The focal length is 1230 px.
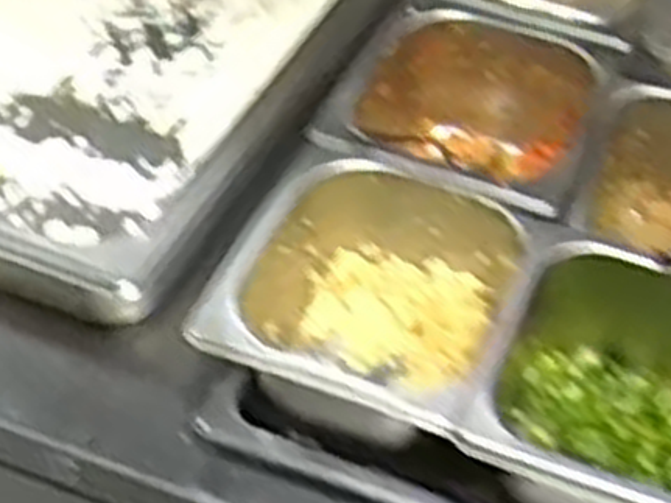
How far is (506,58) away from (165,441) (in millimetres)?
358

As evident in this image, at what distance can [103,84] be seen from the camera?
0.955m

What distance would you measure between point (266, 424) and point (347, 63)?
9.54 inches

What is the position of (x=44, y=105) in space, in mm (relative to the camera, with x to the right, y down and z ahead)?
(-218, -110, 938)

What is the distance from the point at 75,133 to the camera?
0.913 metres

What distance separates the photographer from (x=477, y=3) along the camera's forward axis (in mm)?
866

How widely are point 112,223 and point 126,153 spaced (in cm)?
7.0

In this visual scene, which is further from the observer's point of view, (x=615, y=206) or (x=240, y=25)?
(x=240, y=25)

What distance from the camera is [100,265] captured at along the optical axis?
687 millimetres

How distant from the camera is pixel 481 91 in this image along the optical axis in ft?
2.910

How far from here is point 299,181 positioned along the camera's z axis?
0.744 metres

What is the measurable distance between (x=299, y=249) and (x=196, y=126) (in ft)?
0.650

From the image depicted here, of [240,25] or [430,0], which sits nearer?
[430,0]

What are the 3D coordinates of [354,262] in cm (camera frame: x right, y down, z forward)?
(1.2, 0.7, 79.4)

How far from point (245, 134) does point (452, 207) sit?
135 mm

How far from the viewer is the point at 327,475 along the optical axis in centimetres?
70.1

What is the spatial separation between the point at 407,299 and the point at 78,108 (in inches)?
12.39

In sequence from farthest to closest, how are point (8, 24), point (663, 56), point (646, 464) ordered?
1. point (8, 24)
2. point (663, 56)
3. point (646, 464)

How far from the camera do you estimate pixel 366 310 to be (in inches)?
31.06

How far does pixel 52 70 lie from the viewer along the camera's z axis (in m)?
0.963

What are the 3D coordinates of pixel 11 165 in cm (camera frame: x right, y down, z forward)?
(-22.9, -6.1, 88.7)

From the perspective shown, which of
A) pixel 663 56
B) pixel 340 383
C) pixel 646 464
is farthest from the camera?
pixel 663 56

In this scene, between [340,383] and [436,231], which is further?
[436,231]
